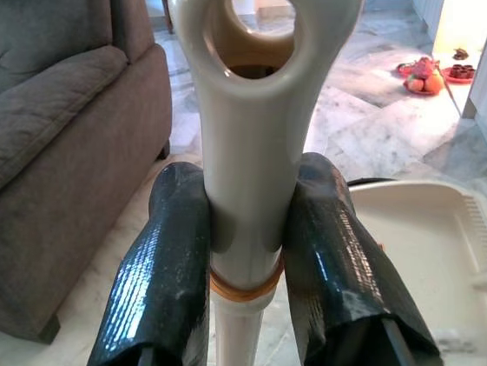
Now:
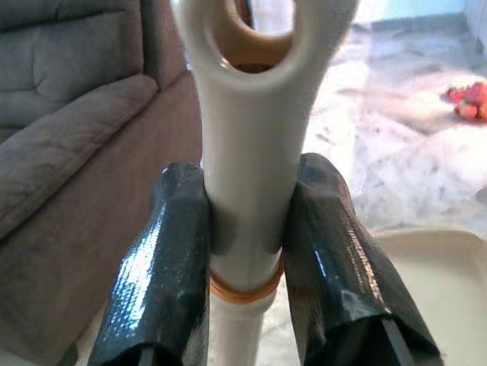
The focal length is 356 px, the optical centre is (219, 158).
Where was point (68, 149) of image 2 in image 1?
[43, 117]
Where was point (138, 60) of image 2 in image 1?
[107, 31]
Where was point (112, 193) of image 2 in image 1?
[88, 162]
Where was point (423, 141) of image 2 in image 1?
[377, 112]
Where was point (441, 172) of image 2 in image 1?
[393, 139]
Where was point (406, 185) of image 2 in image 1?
[363, 151]
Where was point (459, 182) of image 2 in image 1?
[409, 147]
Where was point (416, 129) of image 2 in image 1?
[370, 102]
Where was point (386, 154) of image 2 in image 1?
[345, 125]
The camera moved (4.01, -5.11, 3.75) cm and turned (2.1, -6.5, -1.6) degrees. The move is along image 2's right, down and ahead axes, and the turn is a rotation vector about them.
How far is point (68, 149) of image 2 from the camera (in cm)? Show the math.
Match in image 1: (43, 117)
Lens distortion: small
Corrected for the turn = (43, 117) rotated by (-2.1, 6.5, 1.6) degrees = (92, 128)
Shift in x = 92 - 68 = 24 px
Pixels from centre = 92 - 219 = -127 px
Depth = (focal length * move right - pixels from centre * move ahead) / shift = (356 * 4.01 - (-127) * 3.75) / 24 = (1427.56 - (-476.25)) / 24 = 1903.81 / 24 = 79.3 cm
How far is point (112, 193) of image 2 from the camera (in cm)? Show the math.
Match in image 1: (88, 162)
Lens distortion: small
Corrected for the turn = (88, 162) rotated by (-2.1, 6.5, 1.6) degrees = (132, 172)
Shift in y = 172 - 193 = -21 px
Pixels from centre = 172 - 158 = 14 px
Depth = (focal length * move down - pixels from centre * move ahead) / shift = (356 * (-5.11) - 14 * 3.75) / (-21) = (-1819.16 - 52.5) / (-21) = -1871.66 / (-21) = 89.1 cm
